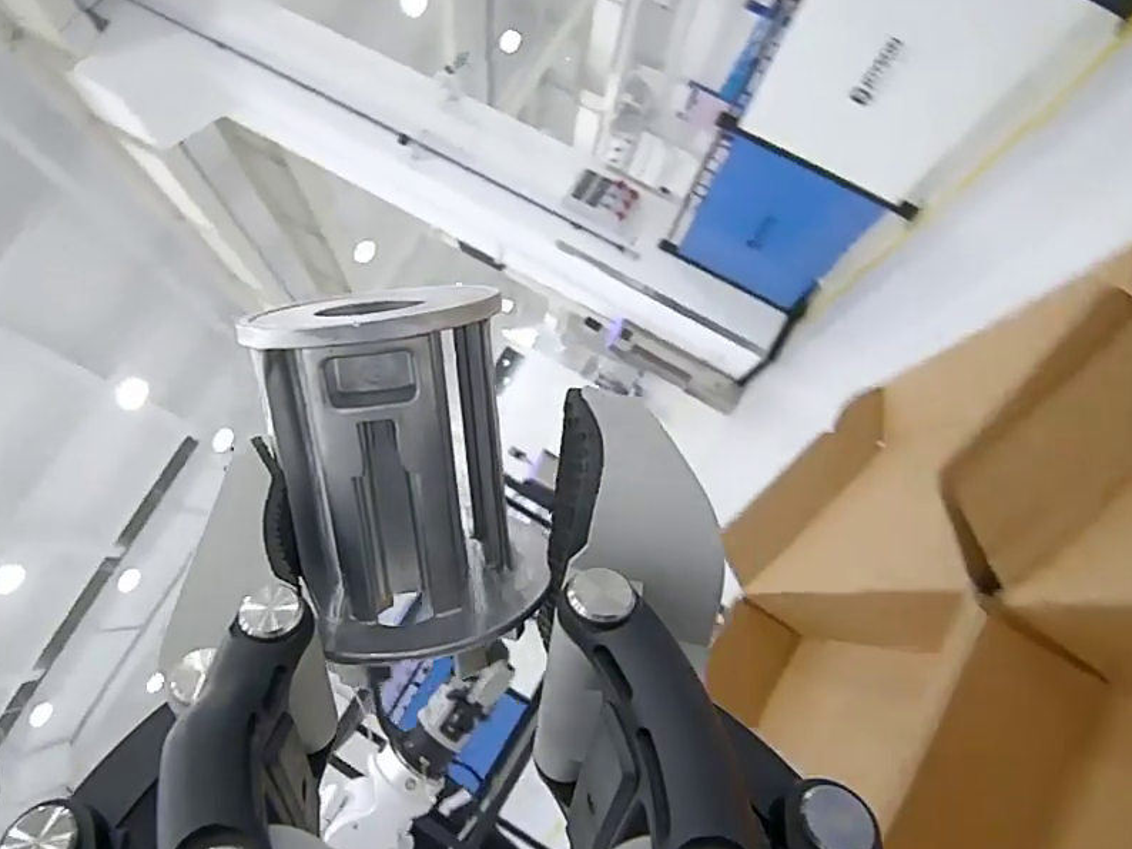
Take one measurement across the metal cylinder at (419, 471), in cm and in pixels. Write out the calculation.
Physical size: about 3.5 cm
Opposite edges: (289, 494), (501, 457)
Size in the image = sqrt((501 - 289)^2 + (494 - 457)^2) = 215 px
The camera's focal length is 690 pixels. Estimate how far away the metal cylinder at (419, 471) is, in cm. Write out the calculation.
Distance = focal length * physical size / size in the image = 690 * 3.5 / 215 = 11.2 cm
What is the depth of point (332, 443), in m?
0.11
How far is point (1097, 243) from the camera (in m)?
1.64
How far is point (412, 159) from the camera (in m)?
4.05
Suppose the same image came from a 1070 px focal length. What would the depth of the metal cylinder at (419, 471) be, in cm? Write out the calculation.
Distance = focal length * physical size / size in the image = 1070 * 3.5 / 215 = 17.4 cm
